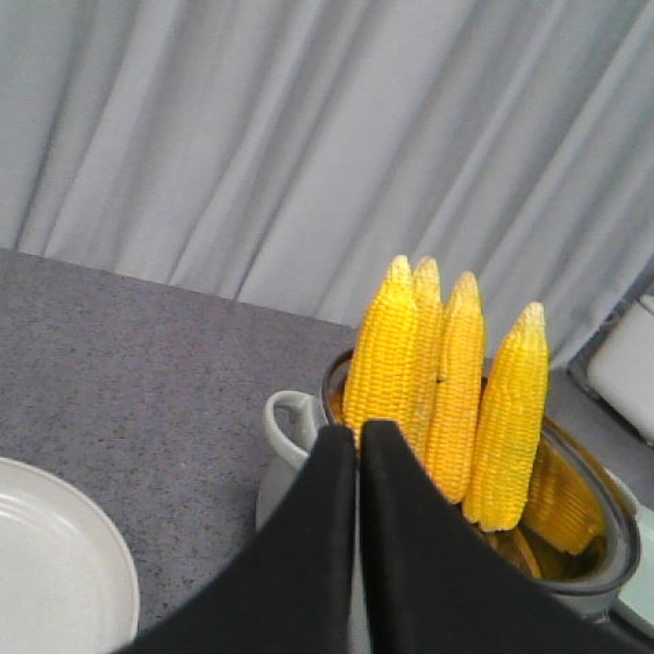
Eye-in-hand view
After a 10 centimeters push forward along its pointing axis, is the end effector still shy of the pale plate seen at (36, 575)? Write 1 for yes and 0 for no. 1
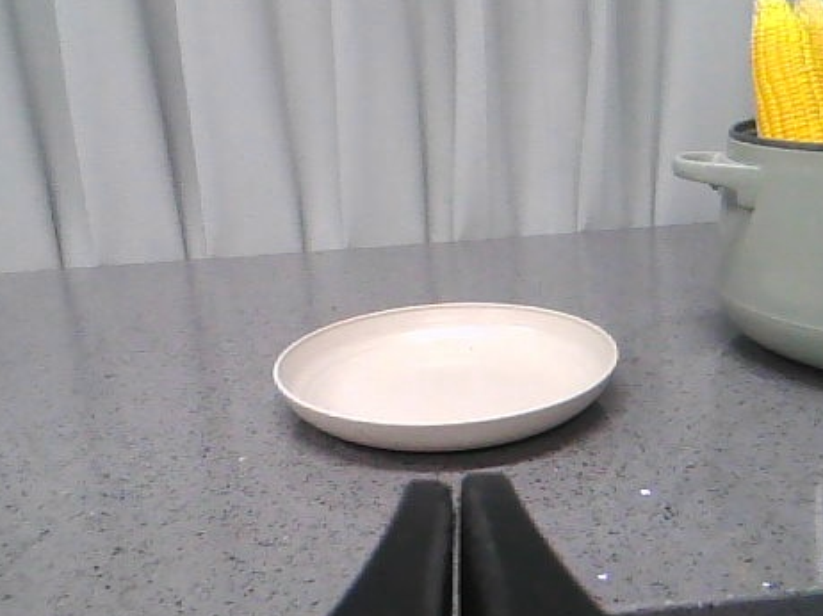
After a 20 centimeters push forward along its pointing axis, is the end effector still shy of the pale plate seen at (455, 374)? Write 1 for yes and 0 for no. 1
